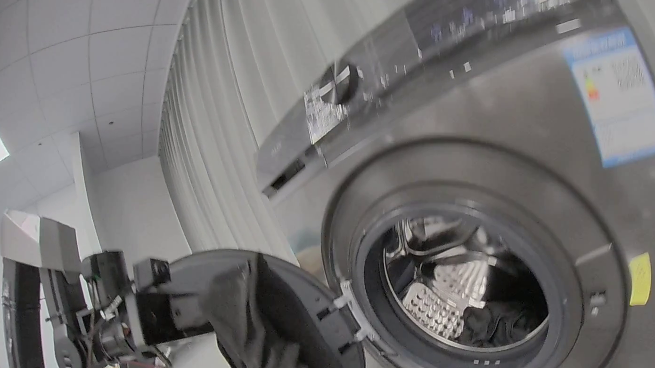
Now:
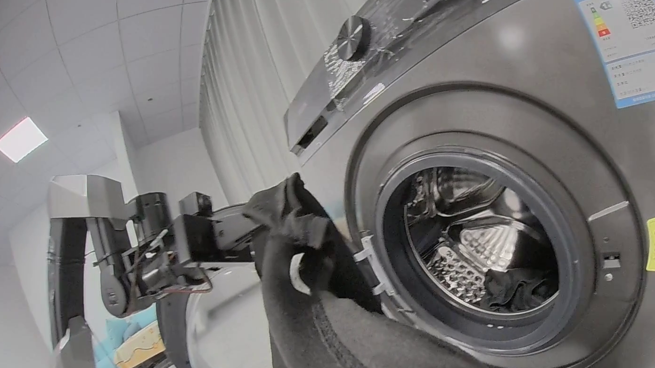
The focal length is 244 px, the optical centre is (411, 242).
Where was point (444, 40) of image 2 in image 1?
[436, 92]
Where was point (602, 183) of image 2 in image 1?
[587, 230]
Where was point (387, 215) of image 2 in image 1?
[367, 261]
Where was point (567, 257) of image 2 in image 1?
[556, 298]
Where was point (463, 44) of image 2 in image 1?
[455, 97]
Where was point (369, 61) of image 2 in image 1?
[355, 108]
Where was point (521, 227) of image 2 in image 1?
[494, 262]
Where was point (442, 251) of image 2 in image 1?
[416, 289]
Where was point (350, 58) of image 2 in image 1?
[334, 102]
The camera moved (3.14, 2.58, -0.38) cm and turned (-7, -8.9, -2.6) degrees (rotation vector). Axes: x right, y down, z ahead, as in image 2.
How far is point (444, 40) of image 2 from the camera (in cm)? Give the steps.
Same point in image 1: (436, 92)
Lens distortion: too large to triangulate
Depth ≈ 19.5 cm
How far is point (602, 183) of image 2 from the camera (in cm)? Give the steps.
Same point in image 1: (587, 230)
Lens distortion: too large to triangulate
Depth ≈ 18.1 cm
